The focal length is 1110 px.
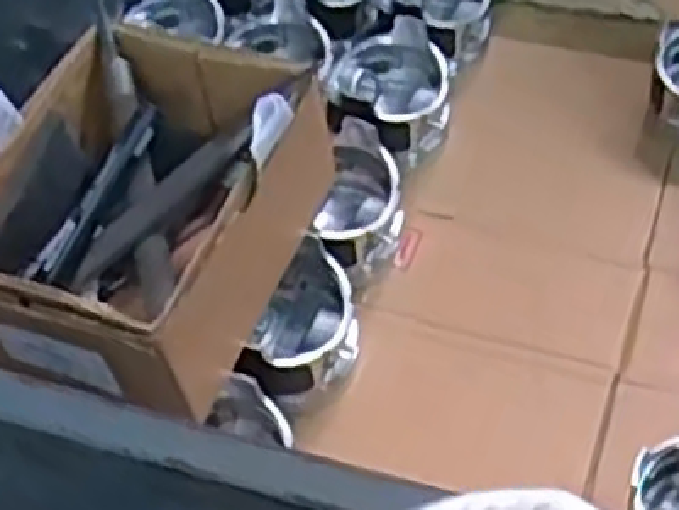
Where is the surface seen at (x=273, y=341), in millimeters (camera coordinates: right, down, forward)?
(-42, 55, 706)

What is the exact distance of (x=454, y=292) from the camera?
2.394 ft

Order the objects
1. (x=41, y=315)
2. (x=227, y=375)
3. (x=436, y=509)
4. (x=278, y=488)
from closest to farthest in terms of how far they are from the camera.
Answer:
(x=436, y=509)
(x=278, y=488)
(x=41, y=315)
(x=227, y=375)

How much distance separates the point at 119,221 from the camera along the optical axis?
2.114 feet

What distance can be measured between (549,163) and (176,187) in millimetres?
293

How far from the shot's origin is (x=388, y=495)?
16.40 inches

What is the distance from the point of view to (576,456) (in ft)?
2.21

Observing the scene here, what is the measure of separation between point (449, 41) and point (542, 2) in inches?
5.59

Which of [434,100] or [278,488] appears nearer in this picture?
[278,488]

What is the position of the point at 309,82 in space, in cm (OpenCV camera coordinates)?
(-1.7, -9.9, 63.9)

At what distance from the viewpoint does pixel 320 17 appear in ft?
2.69

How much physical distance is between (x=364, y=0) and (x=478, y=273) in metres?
0.26

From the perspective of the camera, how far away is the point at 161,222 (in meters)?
0.64

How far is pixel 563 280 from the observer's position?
0.73 meters

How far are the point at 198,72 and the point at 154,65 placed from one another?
0.03 m

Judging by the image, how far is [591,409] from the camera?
676mm

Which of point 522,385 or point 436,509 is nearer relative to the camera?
point 436,509

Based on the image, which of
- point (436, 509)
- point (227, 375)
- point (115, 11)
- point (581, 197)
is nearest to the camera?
point (436, 509)

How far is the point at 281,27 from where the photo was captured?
0.83m

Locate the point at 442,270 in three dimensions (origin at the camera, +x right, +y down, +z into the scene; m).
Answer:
(0.069, 0.010, 0.741)

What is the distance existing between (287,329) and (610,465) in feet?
0.71

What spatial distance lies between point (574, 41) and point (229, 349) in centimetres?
41.9

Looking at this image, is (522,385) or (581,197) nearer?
(522,385)
